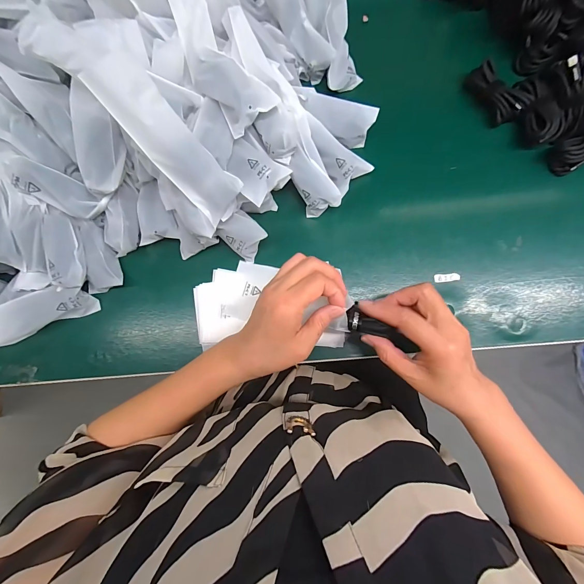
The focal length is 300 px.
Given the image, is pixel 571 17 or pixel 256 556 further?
pixel 571 17

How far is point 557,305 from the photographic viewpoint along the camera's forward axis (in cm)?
33.9

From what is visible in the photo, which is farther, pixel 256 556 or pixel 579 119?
pixel 579 119

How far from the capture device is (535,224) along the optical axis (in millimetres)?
356

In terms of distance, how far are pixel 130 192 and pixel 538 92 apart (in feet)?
1.601

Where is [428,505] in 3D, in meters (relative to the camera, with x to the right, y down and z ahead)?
(0.091, 0.142, 0.201)

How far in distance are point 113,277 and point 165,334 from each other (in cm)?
9.4

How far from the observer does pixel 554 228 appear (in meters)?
0.354

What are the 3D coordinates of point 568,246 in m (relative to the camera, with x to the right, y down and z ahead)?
(0.321, -0.053, 0.350)

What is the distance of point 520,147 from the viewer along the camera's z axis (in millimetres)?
364

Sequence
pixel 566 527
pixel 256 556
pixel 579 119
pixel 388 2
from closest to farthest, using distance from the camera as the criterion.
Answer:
pixel 256 556 → pixel 566 527 → pixel 579 119 → pixel 388 2

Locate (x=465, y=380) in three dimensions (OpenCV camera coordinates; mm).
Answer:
(153, 78, 266)

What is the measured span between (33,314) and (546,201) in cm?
62.6

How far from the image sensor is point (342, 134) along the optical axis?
35.6 centimetres

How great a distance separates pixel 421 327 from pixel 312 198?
0.187 metres

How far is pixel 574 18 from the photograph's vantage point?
336mm

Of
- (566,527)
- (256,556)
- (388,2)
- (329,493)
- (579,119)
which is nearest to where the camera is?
(256,556)

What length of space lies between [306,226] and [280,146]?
9.9cm

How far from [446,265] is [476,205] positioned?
96 millimetres

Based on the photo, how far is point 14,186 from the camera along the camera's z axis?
32.4 cm

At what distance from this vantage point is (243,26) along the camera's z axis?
309 millimetres

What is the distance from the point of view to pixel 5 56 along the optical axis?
1.029ft

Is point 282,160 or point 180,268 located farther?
point 180,268
